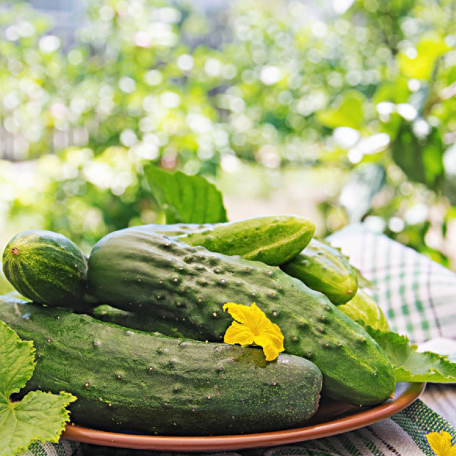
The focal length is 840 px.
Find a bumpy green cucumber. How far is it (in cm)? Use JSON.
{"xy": [151, 373], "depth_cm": 36.6}
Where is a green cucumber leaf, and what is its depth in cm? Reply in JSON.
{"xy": [417, 361], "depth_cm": 40.9}
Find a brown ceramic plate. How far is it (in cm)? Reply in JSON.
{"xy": [310, 429], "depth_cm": 35.8}
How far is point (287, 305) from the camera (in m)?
0.387
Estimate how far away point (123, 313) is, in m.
0.412
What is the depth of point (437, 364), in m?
0.403
